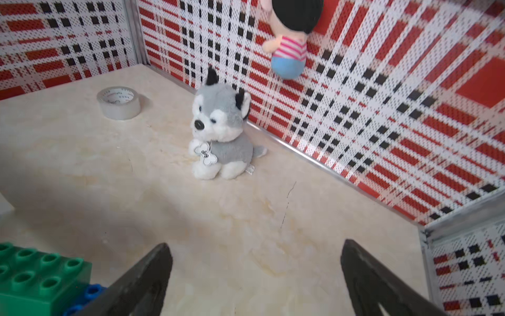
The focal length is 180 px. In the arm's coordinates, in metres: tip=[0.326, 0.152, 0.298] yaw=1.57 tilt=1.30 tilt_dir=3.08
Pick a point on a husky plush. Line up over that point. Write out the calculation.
Husky plush: pixel (223, 147)
Going straight down, the gripper lands: below the picture
Gap right in the picture ≈ -0.032 m
Gap up in the picture ≈ 0.263 m
Picture right, in the arm's axes = (cos(yaw), sin(yaw)) = (cos(1.57), sin(1.57)) = (0.001, 1.000)
Picture up, in the arm's axes = (-sin(yaw), cos(yaw)) = (-1.000, 0.001)
Move = gap right × picture right + gap up × picture up = -0.032 × (0.001, 1.000) + 0.263 × (-1.000, 0.001) = (-0.263, -0.032) m
Target = tip + move = (0.326, 0.152) + (-0.263, -0.032) = (0.063, 0.120) m
Distance to move = √((-0.263)² + (-0.032)²) = 0.265 m
Lined up before the move (within 0.02 m)? 0.265 ≥ 0.02, so no
